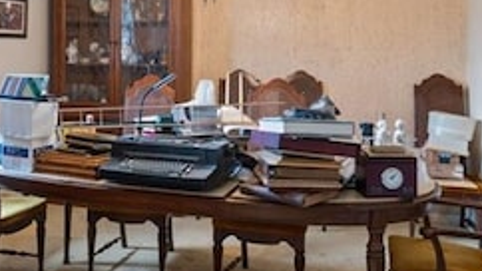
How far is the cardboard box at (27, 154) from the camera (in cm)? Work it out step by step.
Endpoints: (1, 143), (53, 143)
Actual span ≈ 23.2 cm
Apparent span = 53 - 1 = 52 px
Focal length ≈ 560 px
Distance from the camera = focal length × actual span / apparent span = 560 × 23.2 / 52 = 249.8 cm
